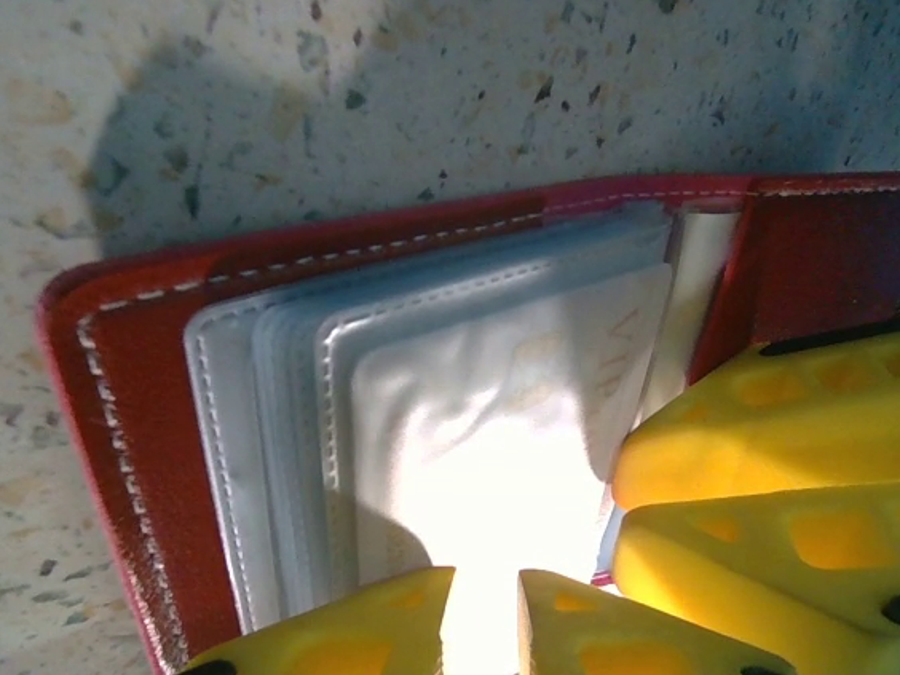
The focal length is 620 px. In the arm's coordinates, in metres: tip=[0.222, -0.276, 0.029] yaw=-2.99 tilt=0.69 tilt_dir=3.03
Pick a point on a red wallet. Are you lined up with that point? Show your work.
Red wallet: at (835, 249)
Spot straight below the gripper: (470, 581)
Gap right in the picture ≈ 0.090 m
Gap up in the picture ≈ 0.029 m
Picture right, in the arm's axes = (cos(yaw), sin(yaw)) = (cos(-2.99), sin(-2.99)) = (-0.989, -0.151)
Picture up, in the arm's axes = (-sin(yaw), cos(yaw)) = (0.151, -0.989)
Move = gap right × picture right + gap up × picture up = 0.090 × (-0.989, -0.151) + 0.029 × (0.151, -0.989) = (-0.085, -0.042) m
Target = tip + move = (0.222, -0.276) + (-0.085, -0.042) = (0.137, -0.318) m
Length of the move = √((-0.085)² + (-0.042)²) = 0.095 m
Lined up (within 0.02 m)? 0.095 ≥ 0.02, so no
